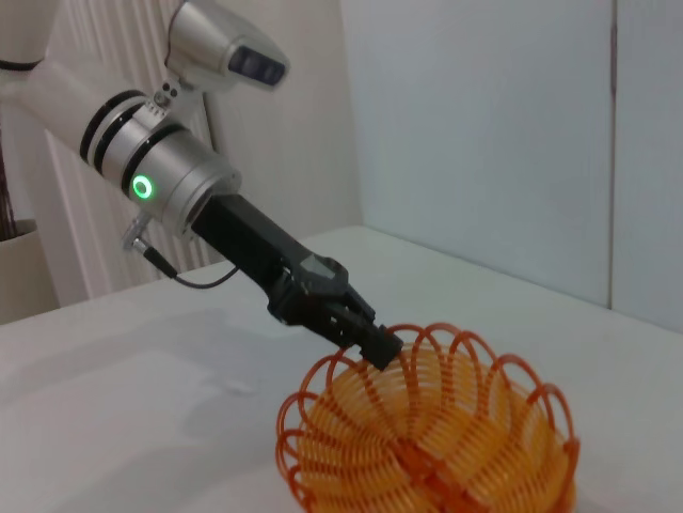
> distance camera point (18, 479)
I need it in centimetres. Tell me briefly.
Approximately 42.9 cm.
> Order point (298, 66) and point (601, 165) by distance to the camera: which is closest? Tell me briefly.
That's point (601, 165).
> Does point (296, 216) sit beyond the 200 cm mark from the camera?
no
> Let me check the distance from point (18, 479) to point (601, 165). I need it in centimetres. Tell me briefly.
They're about 47.9 cm apart.
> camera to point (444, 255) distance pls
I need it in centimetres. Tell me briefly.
The camera is 73.1 cm from point (444, 255).
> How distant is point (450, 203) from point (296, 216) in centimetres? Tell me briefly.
roughly 55.3 cm
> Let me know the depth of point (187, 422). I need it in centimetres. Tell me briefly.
Point (187, 422) sits about 46.7 cm away.
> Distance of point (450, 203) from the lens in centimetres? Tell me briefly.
Somewhere near 70.6 cm.
